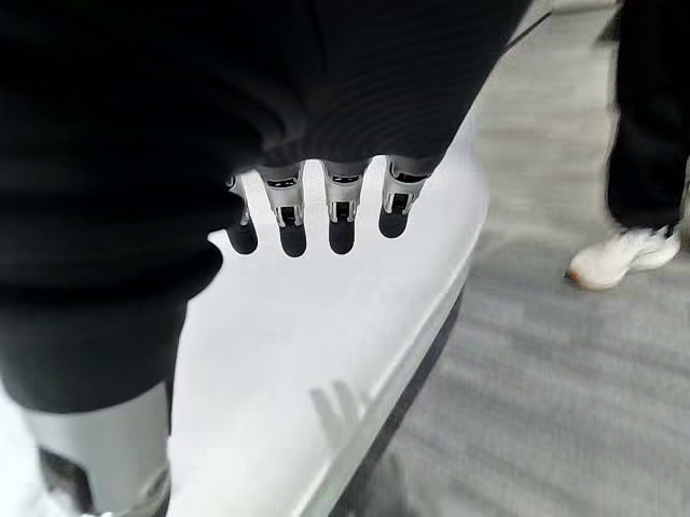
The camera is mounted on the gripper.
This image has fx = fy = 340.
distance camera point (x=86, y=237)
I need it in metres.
Roughly 0.044 m from the viewpoint.
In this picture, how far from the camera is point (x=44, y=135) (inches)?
Around 1.5 in.
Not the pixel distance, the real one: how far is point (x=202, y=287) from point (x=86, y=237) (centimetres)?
The distance is about 2.0 cm.
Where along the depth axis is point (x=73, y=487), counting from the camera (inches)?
The camera is 2.5 in from point (x=73, y=487).
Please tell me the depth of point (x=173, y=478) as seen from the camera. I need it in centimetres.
It's about 23.6 cm away.
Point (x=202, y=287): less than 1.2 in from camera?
no
